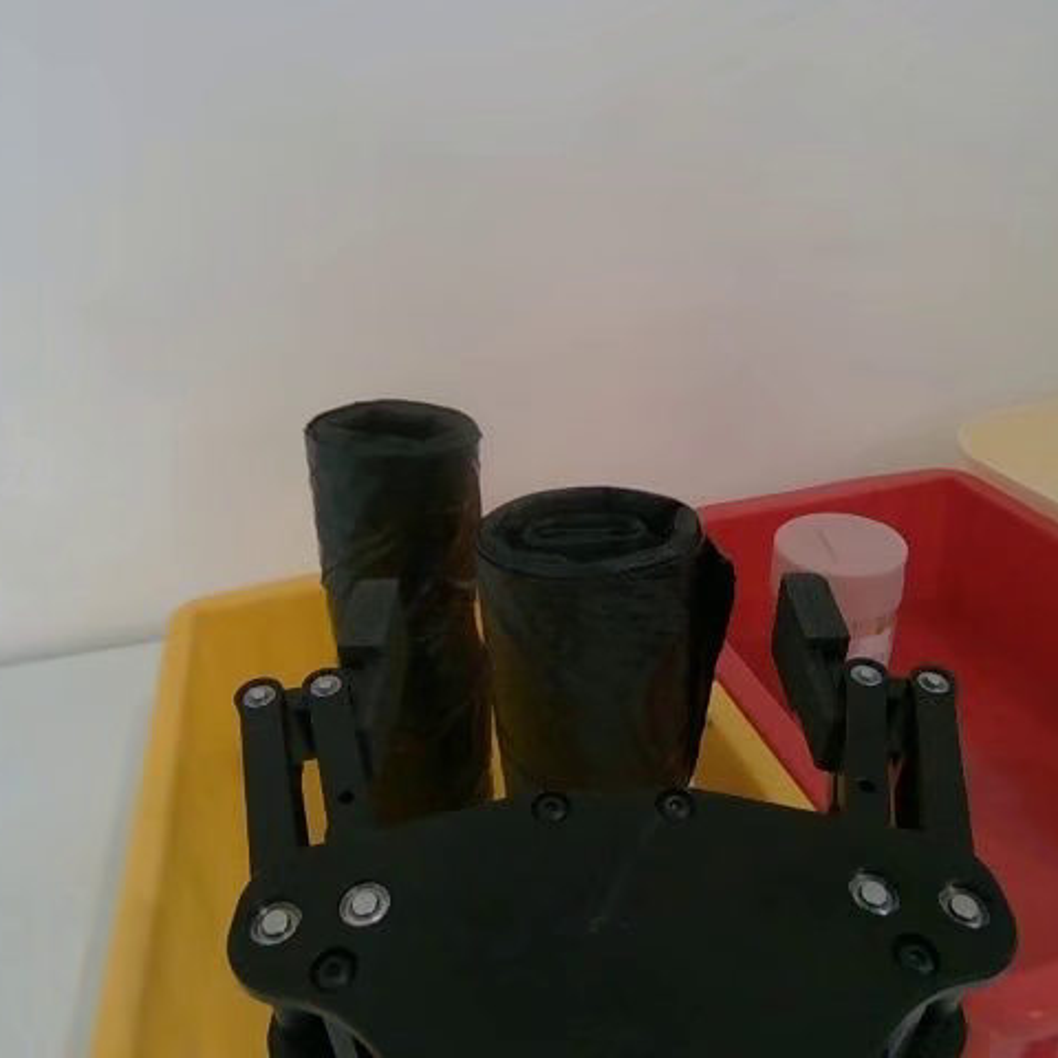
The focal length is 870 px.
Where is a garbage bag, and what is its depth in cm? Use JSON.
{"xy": [602, 583], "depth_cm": 17.4}
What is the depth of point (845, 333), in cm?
50.3
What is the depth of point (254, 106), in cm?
36.6
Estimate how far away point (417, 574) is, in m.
0.257
